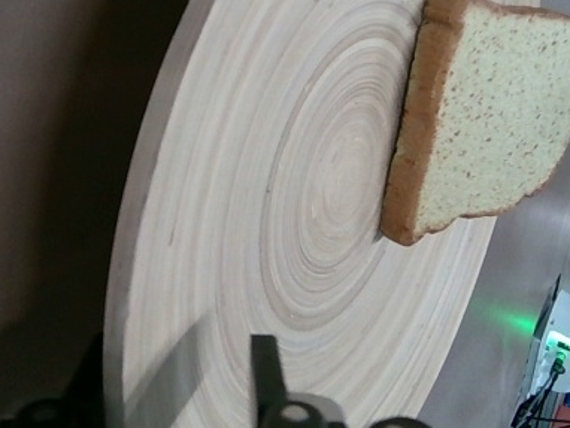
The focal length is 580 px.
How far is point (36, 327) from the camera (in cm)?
14.5
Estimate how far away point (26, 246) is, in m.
0.136
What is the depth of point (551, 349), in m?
1.082
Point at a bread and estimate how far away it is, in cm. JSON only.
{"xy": [502, 73], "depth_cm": 26.0}
